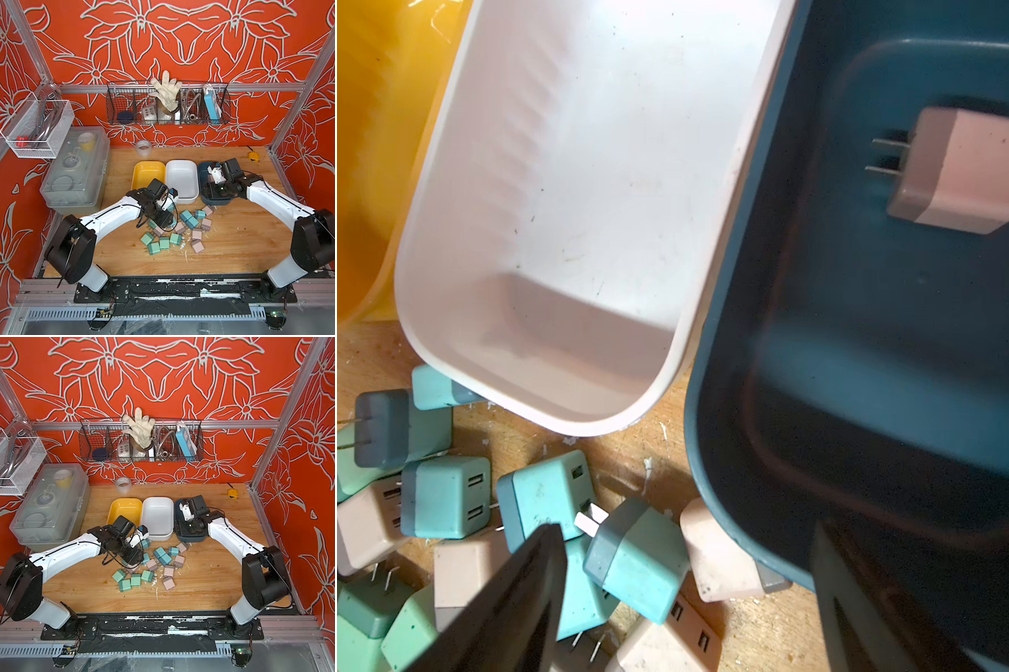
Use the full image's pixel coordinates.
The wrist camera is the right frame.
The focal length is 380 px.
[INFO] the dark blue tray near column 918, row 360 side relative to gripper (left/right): right
